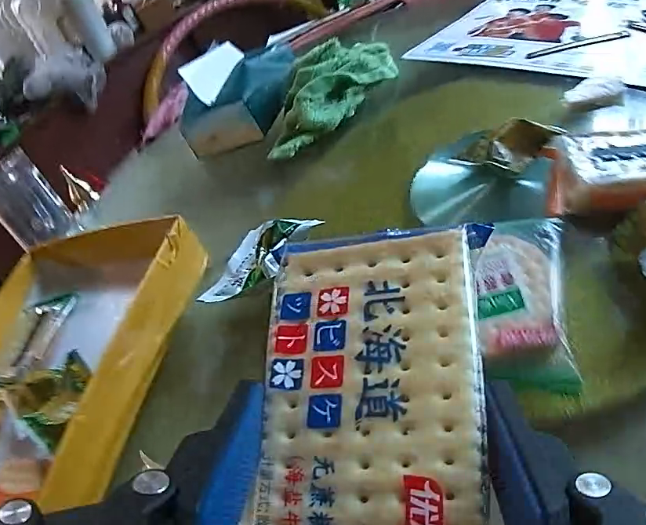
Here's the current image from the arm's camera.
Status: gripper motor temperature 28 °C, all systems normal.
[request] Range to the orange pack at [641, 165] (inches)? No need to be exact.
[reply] 8 in.
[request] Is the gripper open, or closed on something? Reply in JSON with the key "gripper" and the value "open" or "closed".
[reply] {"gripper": "closed"}
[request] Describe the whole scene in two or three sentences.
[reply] A rectangular pack printed to look like a cracker is between the jaws of a gripper, above a cluttered greenish table. Around it are a yellow open box with wrapped items inside, a clear pack with a round cracker, a shiny disc and some crumpled wrappers. Further back are a green cloth, a box with white paper sticking out of the top, and a printed sheet with a pen on it.
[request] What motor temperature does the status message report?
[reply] 28 °C
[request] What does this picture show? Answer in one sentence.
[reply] It shows a gripper with a rectangular cracker pack between its jaws over a table scattered with snacks, wrappers and other household items.
